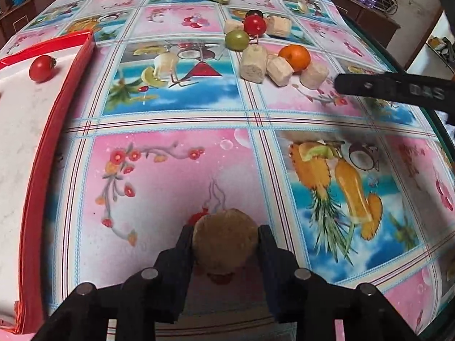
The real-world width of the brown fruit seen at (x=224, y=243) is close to 31 millimetres.
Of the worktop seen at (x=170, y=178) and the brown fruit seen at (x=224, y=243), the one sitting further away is the worktop.
